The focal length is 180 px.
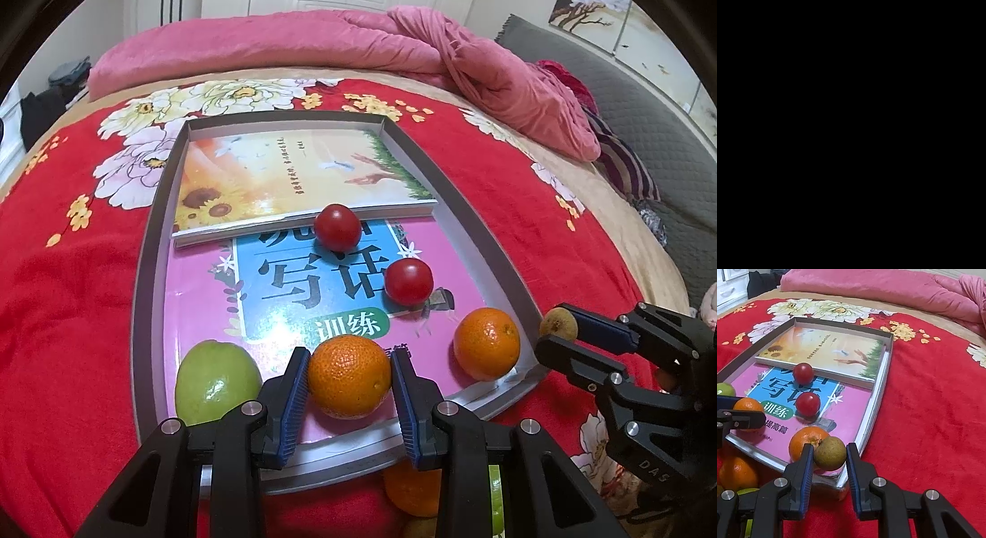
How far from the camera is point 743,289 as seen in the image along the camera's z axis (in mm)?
1094

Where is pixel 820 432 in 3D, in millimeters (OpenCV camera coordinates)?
(-27, 26, 152)

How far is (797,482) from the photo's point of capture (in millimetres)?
71

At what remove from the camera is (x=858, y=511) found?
6.4cm

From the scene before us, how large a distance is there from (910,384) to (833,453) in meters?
0.191

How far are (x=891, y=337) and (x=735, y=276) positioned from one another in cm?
152.2

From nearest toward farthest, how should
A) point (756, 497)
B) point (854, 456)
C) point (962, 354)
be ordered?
point (756, 497)
point (854, 456)
point (962, 354)

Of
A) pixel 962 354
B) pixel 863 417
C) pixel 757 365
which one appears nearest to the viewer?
pixel 863 417

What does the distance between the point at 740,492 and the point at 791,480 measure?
0.093m

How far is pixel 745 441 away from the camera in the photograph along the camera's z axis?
0.167 meters

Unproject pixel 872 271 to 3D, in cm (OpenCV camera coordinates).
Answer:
(11.3, -60.0, 63.6)

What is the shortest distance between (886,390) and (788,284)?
0.768 metres

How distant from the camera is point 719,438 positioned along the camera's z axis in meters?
0.091

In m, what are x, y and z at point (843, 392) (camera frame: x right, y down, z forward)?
(-0.011, -0.015, 0.236)

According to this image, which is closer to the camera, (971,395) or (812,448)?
(812,448)

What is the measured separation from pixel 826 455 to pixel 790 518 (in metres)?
0.047

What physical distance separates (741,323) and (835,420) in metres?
0.404

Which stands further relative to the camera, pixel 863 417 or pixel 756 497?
pixel 863 417

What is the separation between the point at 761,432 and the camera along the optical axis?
181 millimetres

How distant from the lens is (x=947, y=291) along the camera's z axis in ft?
1.768

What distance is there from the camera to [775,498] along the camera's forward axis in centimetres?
5.8

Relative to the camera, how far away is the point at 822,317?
0.405 meters

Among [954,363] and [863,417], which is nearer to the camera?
[863,417]
